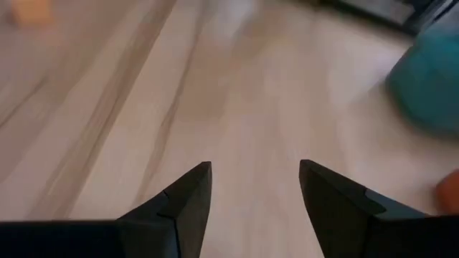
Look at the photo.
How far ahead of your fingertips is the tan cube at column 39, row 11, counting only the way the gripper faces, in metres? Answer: The tan cube at column 39, row 11: 0.172 meters.
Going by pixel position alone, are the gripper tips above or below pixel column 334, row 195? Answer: The gripper tips appear above pixel column 334, row 195 in the picture.
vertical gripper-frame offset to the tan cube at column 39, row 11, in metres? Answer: Approximately 0.087 meters up.
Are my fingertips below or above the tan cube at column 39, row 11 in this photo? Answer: The fingertips appear below the tan cube at column 39, row 11 in the photo.
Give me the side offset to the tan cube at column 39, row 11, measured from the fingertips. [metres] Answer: About 0.211 meters left, I think.
